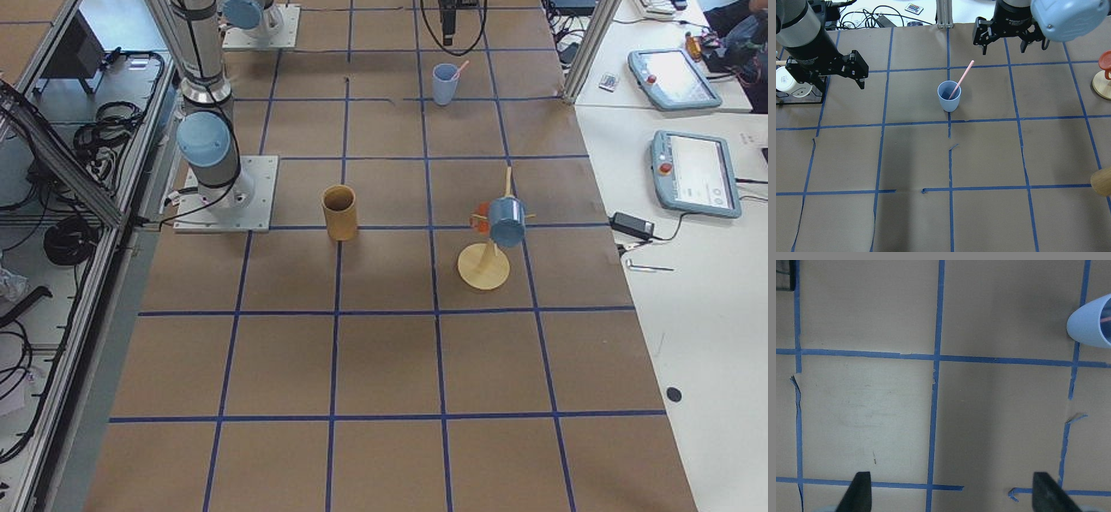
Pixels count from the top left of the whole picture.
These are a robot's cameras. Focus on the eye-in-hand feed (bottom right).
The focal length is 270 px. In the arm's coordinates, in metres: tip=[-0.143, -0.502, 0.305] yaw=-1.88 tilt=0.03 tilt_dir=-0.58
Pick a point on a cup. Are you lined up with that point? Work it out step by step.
Cup: at (1089, 322)
Going straight down, the gripper lands at: (936, 399)
Offset right in the image ≈ 0.214 m
Offset up in the image ≈ 0.119 m
Image right, in the arm's axes = (cos(yaw), sin(yaw)) = (cos(-1.88), sin(-1.88)) = (-0.304, -0.953)
Image up, in the arm's axes = (-sin(yaw), cos(yaw)) = (0.953, -0.304)
Move = offset right × image right + offset up × image up = 0.214 × (-0.304, -0.953) + 0.119 × (0.953, -0.304) = (0.048, -0.240) m
Target = tip + move = (-0.143, -0.502) + (0.048, -0.240) = (-0.095, -0.742) m
Length of the move = √(0.048² + (-0.240)²) = 0.245 m
Lined up (within 0.02 m)? 0.245 ≥ 0.02, so no
